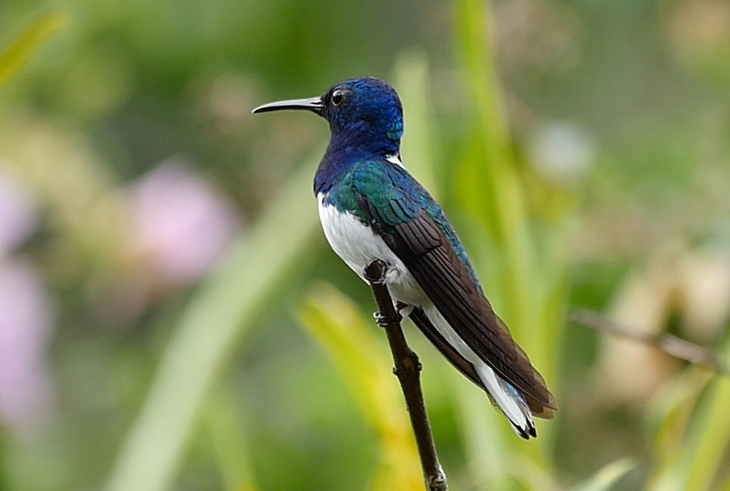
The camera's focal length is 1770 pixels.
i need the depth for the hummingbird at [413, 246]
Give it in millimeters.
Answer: approximately 359 mm
